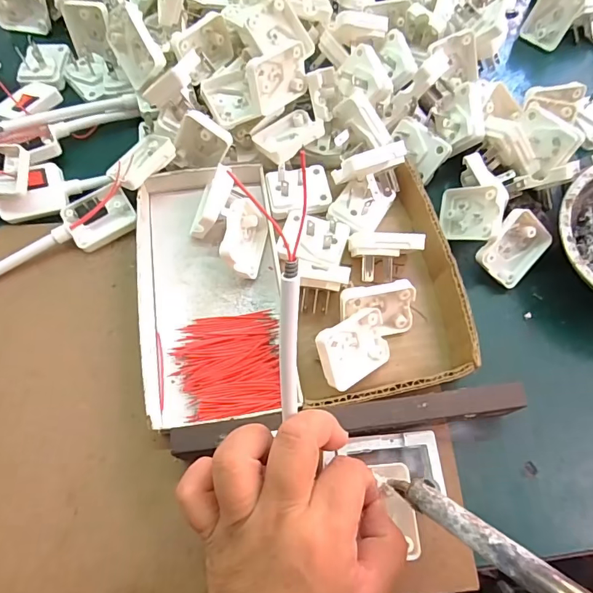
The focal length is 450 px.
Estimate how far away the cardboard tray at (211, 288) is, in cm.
30.6
